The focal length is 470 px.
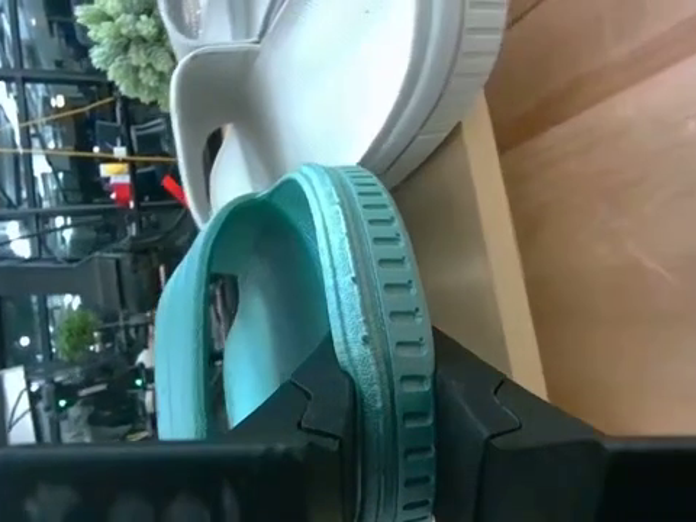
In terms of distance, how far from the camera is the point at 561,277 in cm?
17.1

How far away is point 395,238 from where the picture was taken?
96 mm

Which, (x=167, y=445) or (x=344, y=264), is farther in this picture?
(x=344, y=264)

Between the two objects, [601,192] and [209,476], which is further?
[601,192]

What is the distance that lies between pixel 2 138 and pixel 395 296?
16.272ft

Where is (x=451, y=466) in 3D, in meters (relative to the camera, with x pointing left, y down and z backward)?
(-0.017, 0.033, -0.075)

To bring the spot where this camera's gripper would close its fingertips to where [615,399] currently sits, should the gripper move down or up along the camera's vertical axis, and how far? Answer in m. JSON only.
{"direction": "down", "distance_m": 0.029}

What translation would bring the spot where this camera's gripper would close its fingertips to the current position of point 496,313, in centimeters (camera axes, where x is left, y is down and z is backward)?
(-3.2, -0.3, -2.5)

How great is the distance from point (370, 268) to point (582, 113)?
0.11 meters

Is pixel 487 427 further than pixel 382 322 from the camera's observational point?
No

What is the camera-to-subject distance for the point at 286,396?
0.227 ft

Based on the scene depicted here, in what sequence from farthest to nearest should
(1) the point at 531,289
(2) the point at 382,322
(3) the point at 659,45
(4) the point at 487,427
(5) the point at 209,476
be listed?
(1) the point at 531,289, (3) the point at 659,45, (2) the point at 382,322, (4) the point at 487,427, (5) the point at 209,476

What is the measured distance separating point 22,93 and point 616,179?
4.91m

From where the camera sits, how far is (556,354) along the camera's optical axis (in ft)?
0.58

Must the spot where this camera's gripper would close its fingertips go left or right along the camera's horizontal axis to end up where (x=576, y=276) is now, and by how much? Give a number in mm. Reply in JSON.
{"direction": "right", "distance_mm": 70}

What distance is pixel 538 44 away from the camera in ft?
0.55

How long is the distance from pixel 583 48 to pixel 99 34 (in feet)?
1.46

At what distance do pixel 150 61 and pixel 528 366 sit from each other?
43.7 cm

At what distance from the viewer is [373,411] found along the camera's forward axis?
78 mm

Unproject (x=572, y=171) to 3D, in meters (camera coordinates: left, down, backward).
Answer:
(-0.077, -0.031, -0.161)

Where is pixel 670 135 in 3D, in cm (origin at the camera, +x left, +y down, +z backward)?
(-9.1, -3.5, -13.2)

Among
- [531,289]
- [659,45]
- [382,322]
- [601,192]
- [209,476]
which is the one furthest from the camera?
[531,289]

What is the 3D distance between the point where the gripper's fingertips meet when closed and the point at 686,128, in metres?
0.10

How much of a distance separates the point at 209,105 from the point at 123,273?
0.39 meters

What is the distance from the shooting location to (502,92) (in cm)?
18.4

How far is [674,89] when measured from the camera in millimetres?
129

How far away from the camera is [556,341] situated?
0.18 meters
